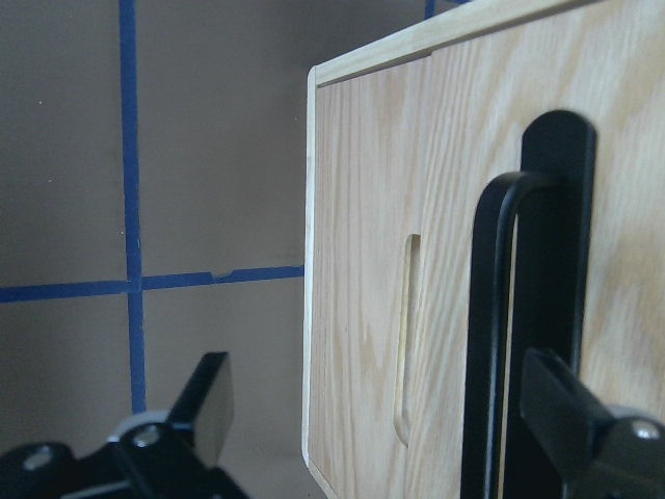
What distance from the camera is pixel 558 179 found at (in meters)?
0.168

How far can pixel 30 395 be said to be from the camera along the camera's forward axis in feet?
1.072

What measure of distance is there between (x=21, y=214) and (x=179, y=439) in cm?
27.2

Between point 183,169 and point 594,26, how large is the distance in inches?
10.69

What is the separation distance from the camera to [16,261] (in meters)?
0.310

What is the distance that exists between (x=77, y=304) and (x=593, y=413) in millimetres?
323

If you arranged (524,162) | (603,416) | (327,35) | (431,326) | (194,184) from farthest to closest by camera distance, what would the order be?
(327,35)
(194,184)
(431,326)
(524,162)
(603,416)

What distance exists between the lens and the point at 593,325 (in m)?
0.164

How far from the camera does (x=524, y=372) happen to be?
144mm

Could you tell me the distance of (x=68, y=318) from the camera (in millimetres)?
329

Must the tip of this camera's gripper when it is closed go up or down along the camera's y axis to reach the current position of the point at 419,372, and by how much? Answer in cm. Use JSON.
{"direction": "down", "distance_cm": 2.7}

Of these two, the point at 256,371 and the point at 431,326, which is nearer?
the point at 431,326

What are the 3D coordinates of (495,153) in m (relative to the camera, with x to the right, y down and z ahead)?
(0.064, -0.039, 0.202)

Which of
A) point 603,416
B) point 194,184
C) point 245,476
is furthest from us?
point 245,476

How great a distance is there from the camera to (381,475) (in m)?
0.303

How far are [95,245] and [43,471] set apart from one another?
0.268 meters

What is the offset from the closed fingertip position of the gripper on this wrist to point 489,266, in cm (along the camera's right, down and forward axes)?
(3.8, -3.2, 0.3)

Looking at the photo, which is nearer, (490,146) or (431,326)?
(490,146)

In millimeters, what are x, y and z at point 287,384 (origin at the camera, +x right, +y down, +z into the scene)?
(-46, 116, 415)

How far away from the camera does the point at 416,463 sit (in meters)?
0.264

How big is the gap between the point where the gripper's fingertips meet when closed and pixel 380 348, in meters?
0.141

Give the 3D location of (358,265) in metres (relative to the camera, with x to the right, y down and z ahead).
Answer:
(0.012, 0.011, 0.318)

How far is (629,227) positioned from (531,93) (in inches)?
2.49

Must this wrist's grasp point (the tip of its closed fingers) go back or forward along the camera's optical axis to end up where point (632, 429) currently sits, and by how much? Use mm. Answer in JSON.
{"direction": "back", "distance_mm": 57}

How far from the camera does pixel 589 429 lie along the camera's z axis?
0.108m

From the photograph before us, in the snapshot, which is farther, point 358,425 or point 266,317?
point 266,317

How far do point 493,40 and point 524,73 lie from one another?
2.4 cm
